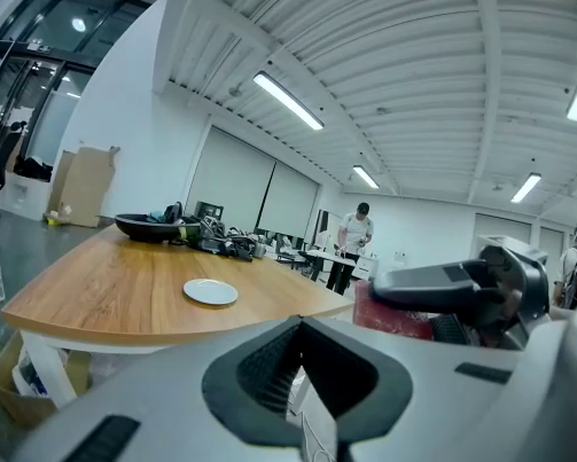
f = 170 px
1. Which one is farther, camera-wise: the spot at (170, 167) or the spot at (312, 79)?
The spot at (170, 167), it's more distant.
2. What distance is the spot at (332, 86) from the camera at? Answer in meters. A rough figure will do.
It's about 1.8 m away.
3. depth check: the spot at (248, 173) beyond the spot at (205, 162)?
Yes
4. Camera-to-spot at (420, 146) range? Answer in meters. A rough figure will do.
2.3 m.
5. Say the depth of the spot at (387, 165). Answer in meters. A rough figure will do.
The depth is 3.3 m.
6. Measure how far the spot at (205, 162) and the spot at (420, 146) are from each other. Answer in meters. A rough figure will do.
It comes to 4.0 m.
